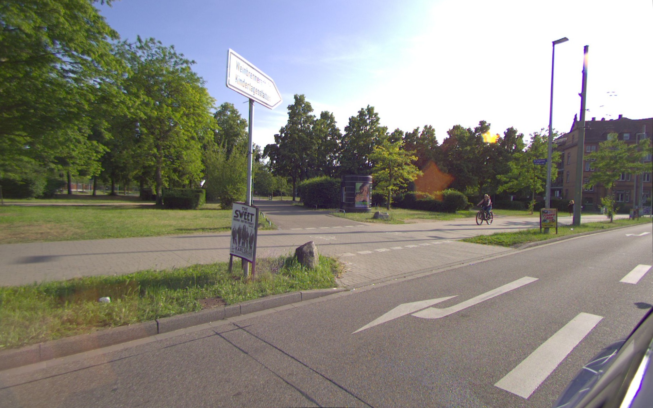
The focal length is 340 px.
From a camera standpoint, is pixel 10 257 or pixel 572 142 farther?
pixel 572 142

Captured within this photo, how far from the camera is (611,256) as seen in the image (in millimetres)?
9518

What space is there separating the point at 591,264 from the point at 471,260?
9.31 feet

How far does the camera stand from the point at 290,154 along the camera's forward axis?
41.0m

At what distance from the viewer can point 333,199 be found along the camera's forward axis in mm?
28995

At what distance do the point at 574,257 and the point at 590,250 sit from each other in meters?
2.23

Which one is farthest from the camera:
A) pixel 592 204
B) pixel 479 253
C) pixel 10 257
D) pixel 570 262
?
pixel 592 204

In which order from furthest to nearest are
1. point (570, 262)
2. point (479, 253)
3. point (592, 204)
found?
point (592, 204) → point (479, 253) → point (570, 262)

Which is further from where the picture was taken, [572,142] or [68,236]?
[572,142]

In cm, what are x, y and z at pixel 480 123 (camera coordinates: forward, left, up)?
(5308, -2495, 1150)

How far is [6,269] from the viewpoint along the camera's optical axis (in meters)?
5.40

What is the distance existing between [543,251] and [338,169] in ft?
122

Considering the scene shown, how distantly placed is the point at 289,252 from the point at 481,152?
52407 mm

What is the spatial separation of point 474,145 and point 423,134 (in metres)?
7.33

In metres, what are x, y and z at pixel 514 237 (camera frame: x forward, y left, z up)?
(12.63, -7.19, -1.35)

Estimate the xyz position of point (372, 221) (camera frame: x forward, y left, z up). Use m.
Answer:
(16.62, -2.49, -1.03)

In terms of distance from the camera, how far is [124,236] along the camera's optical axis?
29.5ft

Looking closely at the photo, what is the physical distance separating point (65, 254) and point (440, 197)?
3270 centimetres

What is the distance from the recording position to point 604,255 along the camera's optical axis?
31.7 ft

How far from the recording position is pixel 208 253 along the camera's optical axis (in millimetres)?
7375

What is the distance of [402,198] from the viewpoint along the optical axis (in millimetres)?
40255

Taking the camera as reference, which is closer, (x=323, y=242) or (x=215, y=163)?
(x=323, y=242)

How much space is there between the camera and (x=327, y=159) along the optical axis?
46.1 m
